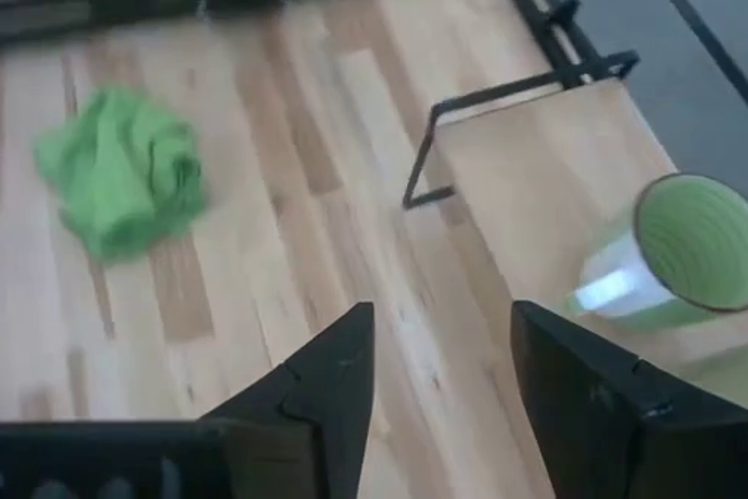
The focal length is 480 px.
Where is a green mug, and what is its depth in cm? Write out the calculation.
Pixel: (679, 269)
Edges: (646, 186), (680, 325)
Span in the image = sqrt((680 - 646)^2 + (325 - 186)^2) = 143 px
Physical span: about 9.2 cm
Distance = focal length * physical span / span in the image = 480 * 9.2 / 143 = 30.9 cm
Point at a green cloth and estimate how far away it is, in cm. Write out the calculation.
Pixel: (118, 160)
Edges: (63, 221), (186, 124)
Span in the image = sqrt((186 - 63)^2 + (221 - 124)^2) = 157 px
Physical span: about 15.6 cm
Distance = focal length * physical span / span in the image = 480 * 15.6 / 157 = 47.7 cm
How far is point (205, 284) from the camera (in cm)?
48.9
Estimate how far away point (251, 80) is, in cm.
58.6
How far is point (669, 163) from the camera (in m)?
0.42
